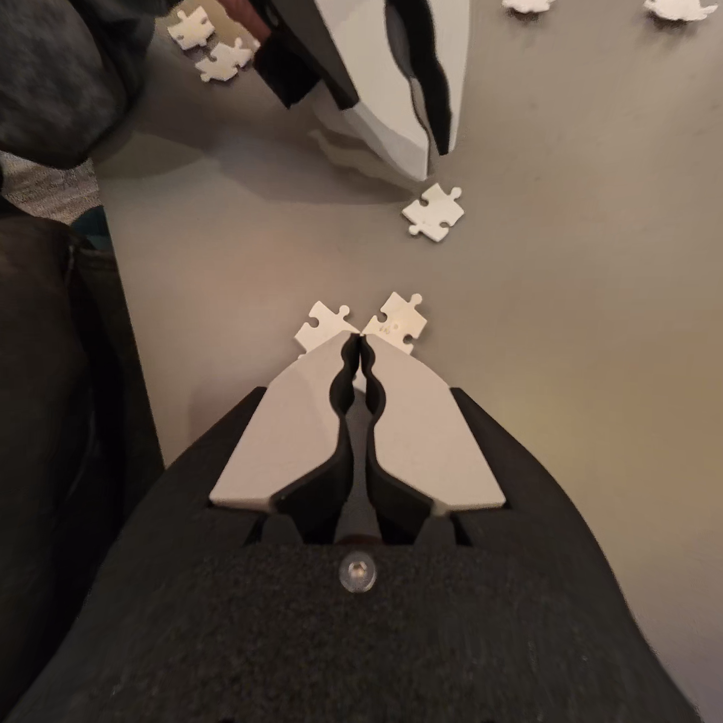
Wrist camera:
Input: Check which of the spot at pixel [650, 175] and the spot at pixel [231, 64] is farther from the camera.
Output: The spot at pixel [231, 64]
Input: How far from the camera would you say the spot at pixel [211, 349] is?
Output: 17.1 cm
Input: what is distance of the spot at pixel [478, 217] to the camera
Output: 17.5 cm
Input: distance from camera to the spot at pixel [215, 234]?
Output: 18.6 cm
